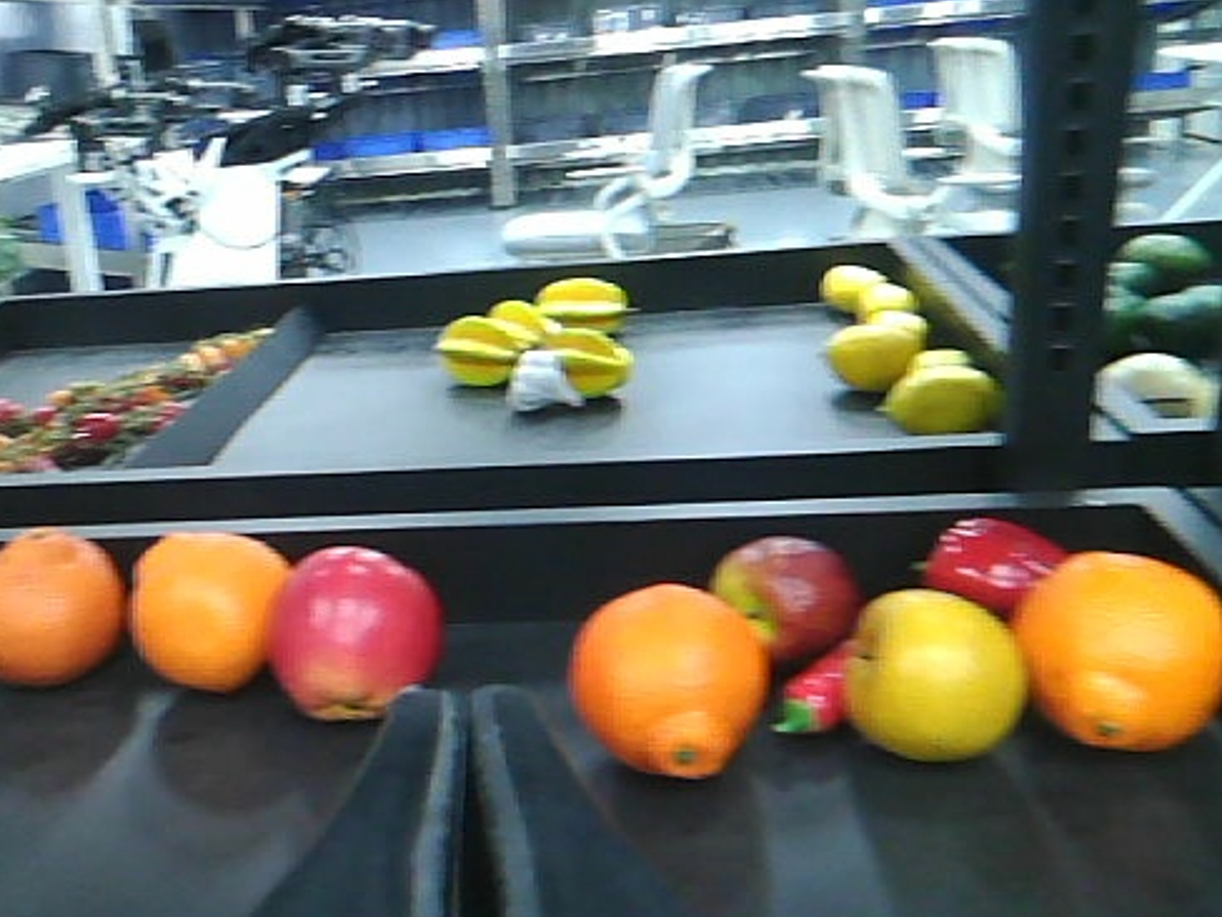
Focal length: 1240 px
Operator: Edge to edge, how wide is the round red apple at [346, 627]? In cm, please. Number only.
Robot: 9.2
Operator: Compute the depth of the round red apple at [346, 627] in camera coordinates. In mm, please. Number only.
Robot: 655
